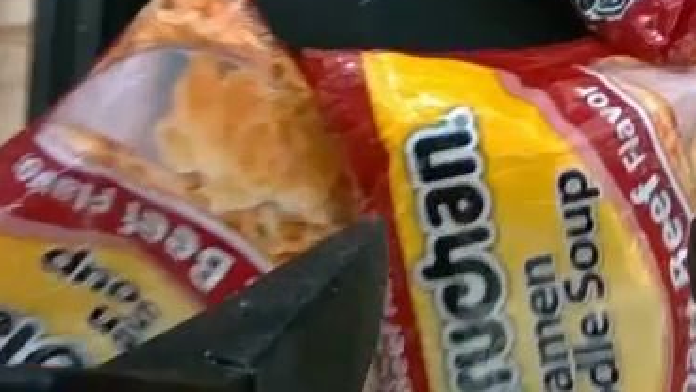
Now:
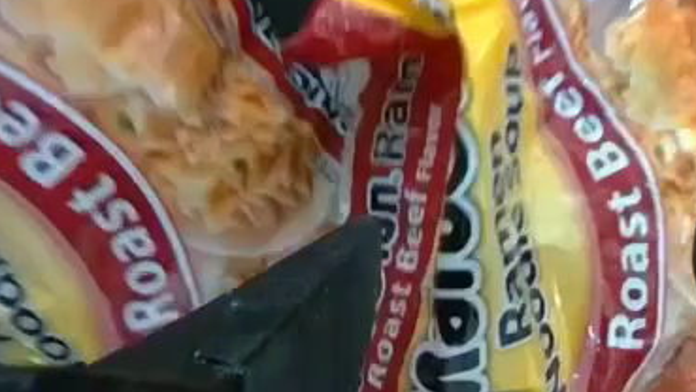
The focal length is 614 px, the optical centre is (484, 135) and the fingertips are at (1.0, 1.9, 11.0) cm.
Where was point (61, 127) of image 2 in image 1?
[212, 241]
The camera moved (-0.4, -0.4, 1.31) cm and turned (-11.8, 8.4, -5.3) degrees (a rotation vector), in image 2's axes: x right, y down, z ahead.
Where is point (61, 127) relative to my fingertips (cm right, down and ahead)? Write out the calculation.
Match in image 1: (212, 241)
Lens distortion: too large to triangulate
Depth by eye ≈ 11.0 cm
Right of the camera = (x − centre x) × depth ÷ focal length = (61 − 484) × 11.0 ÷ 614 = -7.6 cm
Down from the camera = (y − centre y) × depth ÷ focal length = (127 − 135) × 11.0 ÷ 614 = -0.1 cm
From the fingertips = (right, down, depth) − fingertips = (-7.6, -0.1, 11.0) − (1.0, 1.9, 11.0) = (-8.6, -2.0, 0.0) cm
Between the fingers? no
